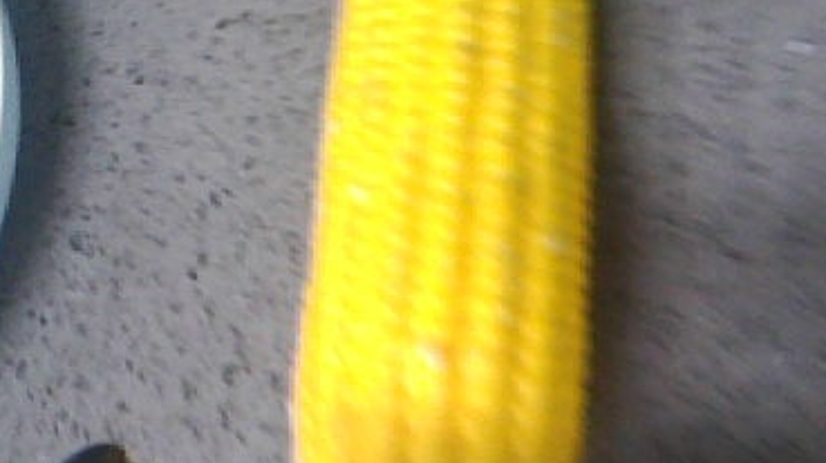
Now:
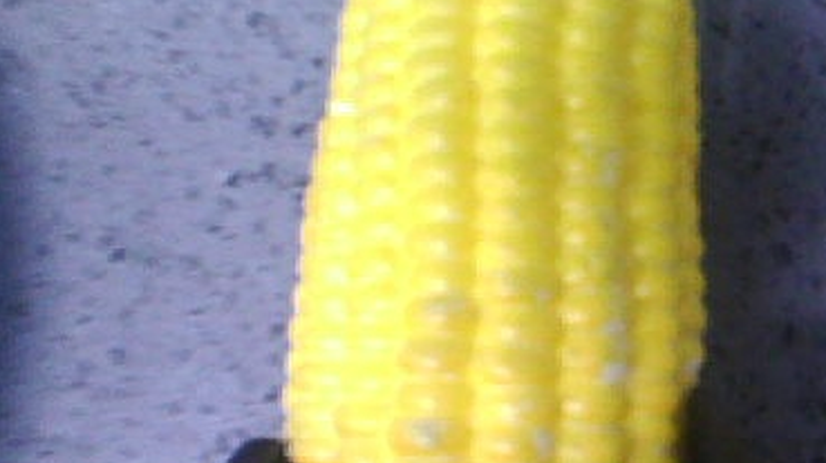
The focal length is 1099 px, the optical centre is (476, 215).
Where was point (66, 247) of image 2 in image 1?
[103, 78]
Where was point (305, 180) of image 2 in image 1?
[270, 21]
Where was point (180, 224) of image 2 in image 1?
[184, 56]
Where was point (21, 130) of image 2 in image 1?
[72, 5]
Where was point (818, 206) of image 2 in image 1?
[615, 8]
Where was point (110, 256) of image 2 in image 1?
[134, 81]
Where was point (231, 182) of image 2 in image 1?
[219, 26]
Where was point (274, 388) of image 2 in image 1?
[249, 159]
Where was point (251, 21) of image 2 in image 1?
out of view
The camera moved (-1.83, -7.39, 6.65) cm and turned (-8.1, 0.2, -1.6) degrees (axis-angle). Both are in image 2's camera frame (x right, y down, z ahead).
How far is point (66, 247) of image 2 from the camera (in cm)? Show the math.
Match in image 1: (103, 78)
Lens distortion: small
Without the rotation = (103, 78) rotated by (8.1, -0.2, 1.6) degrees = (94, -95)
Shift in y = -95 - 247 = -342 px
Pixels from centre = -95 - 215 = -310 px
Depth = (focal length × move down - pixels from centre × move ahead) / shift = (1099 × (-7.39) - (-310) × 6.65) / (-342) = (-8121.61 - (-2061.5)) / (-342) = -6060.11 / (-342) = 17.7 cm
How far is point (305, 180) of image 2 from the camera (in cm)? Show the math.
Match in image 1: (270, 21)
Lens distortion: small
Without the rotation = (270, 21) rotated by (8.1, -0.2, 1.6) degrees = (266, -151)
Shift in y = -151 - 180 = -331 px
Pixels from centre = -151 - 215 = -366 px
Depth = (focal length × move down - pixels from centre × move ahead) / shift = (1099 × (-7.39) - (-366) × 6.65) / (-331) = (-8121.61 - (-2433.9)) / (-331) = -5687.71 / (-331) = 17.2 cm
